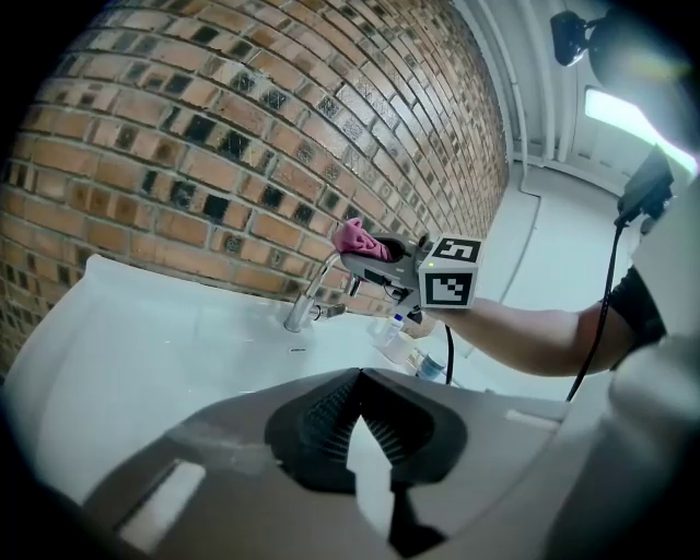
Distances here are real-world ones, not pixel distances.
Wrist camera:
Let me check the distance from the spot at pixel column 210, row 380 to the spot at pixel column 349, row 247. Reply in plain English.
The distance separating the spot at pixel column 210, row 380 and the spot at pixel column 349, row 247 is roughly 323 millimetres.

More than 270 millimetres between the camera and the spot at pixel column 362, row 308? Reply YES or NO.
YES

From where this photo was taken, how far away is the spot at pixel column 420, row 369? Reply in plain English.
In camera coordinates, the spot at pixel column 420, row 369 has a depth of 501 millimetres.

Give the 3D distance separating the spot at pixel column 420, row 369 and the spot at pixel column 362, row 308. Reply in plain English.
The actual distance between the spot at pixel column 420, row 369 and the spot at pixel column 362, row 308 is close to 310 millimetres.

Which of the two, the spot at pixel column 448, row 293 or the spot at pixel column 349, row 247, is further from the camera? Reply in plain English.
Seen from the camera, of the spot at pixel column 448, row 293 and the spot at pixel column 349, row 247 the further one is the spot at pixel column 349, row 247.

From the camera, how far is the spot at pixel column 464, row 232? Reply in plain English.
The z-distance from the camera to the spot at pixel column 464, row 232 is 902 millimetres.

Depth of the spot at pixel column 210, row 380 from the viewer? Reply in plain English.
The spot at pixel column 210, row 380 lies at roughly 202 millimetres from the camera.

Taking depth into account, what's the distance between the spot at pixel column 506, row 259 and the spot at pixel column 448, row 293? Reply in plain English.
The spot at pixel column 506, row 259 and the spot at pixel column 448, row 293 sit about 1504 millimetres from each other.

